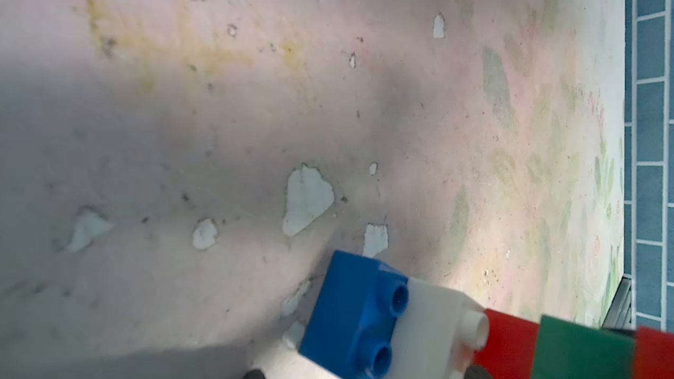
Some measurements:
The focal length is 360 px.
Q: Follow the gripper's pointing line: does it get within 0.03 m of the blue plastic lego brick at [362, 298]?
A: yes
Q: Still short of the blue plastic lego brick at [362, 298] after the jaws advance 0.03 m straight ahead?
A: no
